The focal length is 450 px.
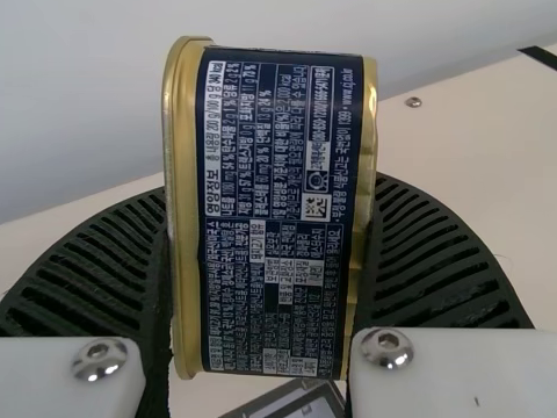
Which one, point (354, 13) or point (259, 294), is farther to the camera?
point (354, 13)

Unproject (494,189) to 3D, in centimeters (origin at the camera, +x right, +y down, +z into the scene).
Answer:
(16.0, -1.4, 32.4)

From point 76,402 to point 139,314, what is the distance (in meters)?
0.023

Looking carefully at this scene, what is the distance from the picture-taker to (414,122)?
385 millimetres

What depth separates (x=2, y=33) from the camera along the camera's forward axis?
11.72 inches

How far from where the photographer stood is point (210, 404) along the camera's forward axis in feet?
0.777

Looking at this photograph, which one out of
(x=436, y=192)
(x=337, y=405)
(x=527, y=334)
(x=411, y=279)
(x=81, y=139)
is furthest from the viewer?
(x=81, y=139)

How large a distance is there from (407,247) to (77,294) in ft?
0.221

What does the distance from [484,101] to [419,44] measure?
95mm

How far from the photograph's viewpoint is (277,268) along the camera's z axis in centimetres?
11.0

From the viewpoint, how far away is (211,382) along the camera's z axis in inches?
9.60

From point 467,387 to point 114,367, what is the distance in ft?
0.162

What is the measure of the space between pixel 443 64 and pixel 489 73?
0.058 meters

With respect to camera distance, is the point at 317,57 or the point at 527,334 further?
the point at 317,57

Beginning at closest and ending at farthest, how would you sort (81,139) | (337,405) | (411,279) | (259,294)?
(411,279) < (259,294) < (337,405) < (81,139)

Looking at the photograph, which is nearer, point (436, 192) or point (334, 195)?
point (334, 195)

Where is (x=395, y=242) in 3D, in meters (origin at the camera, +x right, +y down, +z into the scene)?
(0.026, 0.007, 0.100)

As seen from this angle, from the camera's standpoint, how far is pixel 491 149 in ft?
1.165

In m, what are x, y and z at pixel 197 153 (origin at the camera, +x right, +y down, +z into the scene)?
(-0.018, -0.012, 0.101)

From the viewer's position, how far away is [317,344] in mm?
116

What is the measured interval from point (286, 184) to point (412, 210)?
1.27 inches

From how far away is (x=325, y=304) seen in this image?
112 mm

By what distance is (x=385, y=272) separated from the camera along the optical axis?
0.093 meters
